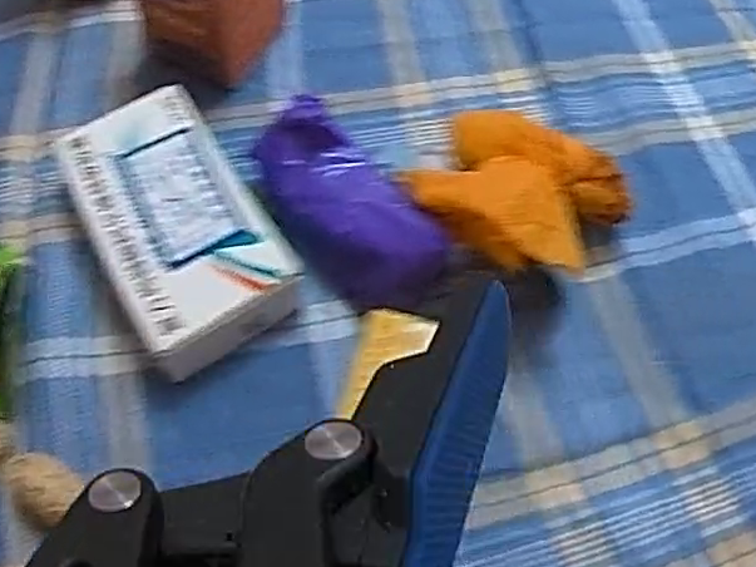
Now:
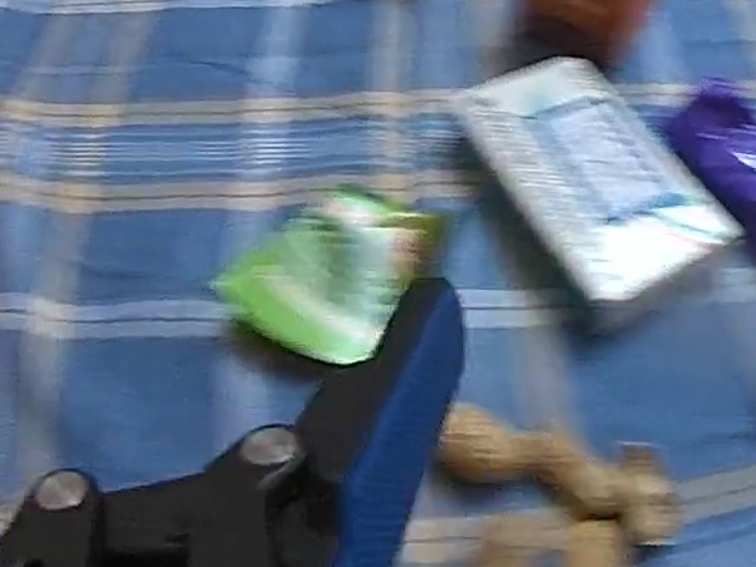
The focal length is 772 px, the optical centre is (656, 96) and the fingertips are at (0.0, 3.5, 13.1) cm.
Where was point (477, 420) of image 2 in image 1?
[50, 473]
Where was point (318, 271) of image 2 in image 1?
out of view
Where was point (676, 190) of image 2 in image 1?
[246, 225]
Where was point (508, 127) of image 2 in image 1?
[96, 168]
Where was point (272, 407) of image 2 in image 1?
out of view
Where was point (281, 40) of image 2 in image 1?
out of view
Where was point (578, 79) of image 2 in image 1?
[174, 109]
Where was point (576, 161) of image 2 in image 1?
[154, 200]
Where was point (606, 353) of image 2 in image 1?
[185, 400]
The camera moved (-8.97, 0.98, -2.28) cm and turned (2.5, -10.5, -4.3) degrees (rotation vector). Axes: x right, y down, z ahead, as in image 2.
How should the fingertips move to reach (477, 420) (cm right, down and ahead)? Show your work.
Match in image 1: (50, 473)
Lens distortion: too large to triangulate
Depth ≈ 17.9 cm
Right of the camera ≈ -4.5 cm
Down from the camera ≈ 8.2 cm
Offset = (right, down, depth) − fingertips = (-4.5, 8.2, 17.9) − (0.0, 3.5, 13.1) = (-4.5, 4.7, 4.8) cm
Between the fingers? no
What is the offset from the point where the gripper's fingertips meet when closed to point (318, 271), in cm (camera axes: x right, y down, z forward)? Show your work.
Match in image 1: out of view, so can't triangulate
Depth ≈ 19.9 cm
Right of the camera ≈ -9.5 cm
Down from the camera ≈ 5.0 cm
Offset = (right, down, depth) − fingertips = (-9.5, 5.0, 19.9) − (0.0, 3.5, 13.1) = (-9.5, 1.5, 6.8) cm
Between the fingers? no
